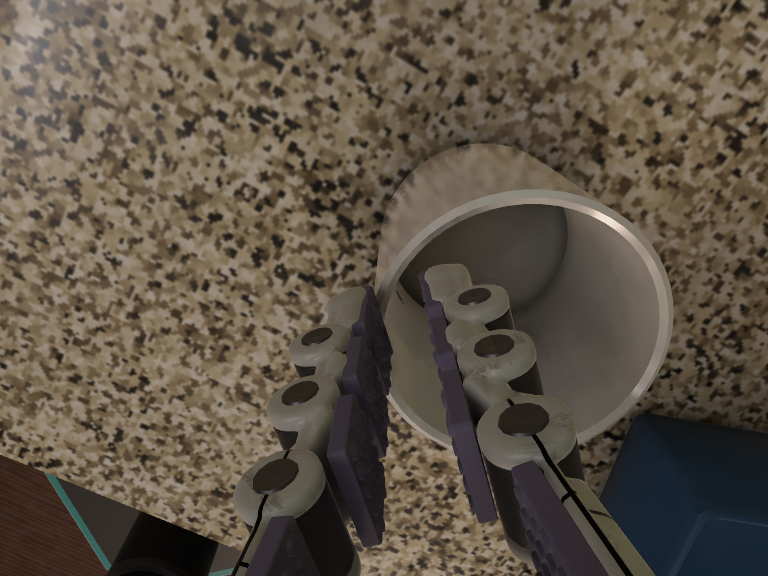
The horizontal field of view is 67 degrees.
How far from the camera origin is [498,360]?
107 millimetres

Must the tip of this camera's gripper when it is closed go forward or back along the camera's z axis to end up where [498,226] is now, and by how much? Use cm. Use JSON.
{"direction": "forward", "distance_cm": 10.4}

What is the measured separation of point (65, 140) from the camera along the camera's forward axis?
24.7 cm

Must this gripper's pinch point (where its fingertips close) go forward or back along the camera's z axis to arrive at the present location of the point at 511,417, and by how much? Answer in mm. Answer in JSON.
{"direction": "back", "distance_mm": 59}

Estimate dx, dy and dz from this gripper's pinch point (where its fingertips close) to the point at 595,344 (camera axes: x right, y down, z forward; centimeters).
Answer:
(7.0, 0.6, 6.2)

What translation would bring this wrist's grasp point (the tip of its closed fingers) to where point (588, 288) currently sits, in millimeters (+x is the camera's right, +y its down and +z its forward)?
(74, -14, 80)

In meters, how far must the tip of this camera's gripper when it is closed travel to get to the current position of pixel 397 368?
0.05

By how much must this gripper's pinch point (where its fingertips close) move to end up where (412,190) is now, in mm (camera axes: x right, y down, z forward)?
(5, -50, 66)

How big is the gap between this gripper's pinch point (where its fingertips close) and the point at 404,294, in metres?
0.11

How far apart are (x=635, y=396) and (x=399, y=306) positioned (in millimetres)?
97

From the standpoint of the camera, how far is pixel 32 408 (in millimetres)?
299

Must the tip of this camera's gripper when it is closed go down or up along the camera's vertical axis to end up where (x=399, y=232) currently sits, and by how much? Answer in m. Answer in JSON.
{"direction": "up", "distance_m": 0.032}

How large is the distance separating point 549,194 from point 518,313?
11.8 centimetres

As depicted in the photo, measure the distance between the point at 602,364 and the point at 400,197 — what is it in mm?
96

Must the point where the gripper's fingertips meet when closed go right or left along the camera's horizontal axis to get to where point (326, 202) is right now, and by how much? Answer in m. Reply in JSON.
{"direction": "left", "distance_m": 0.031}

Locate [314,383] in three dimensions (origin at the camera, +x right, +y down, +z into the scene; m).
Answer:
(-0.014, 0.019, 0.118)

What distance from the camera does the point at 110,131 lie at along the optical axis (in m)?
0.24

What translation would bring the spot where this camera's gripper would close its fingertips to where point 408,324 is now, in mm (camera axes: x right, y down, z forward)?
(4, 1, 89)

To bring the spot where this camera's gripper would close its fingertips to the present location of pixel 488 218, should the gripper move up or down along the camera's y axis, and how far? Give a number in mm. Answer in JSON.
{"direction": "up", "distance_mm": 44}

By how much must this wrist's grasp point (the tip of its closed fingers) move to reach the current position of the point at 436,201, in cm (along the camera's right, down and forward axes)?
(1.0, -4.0, 2.8)
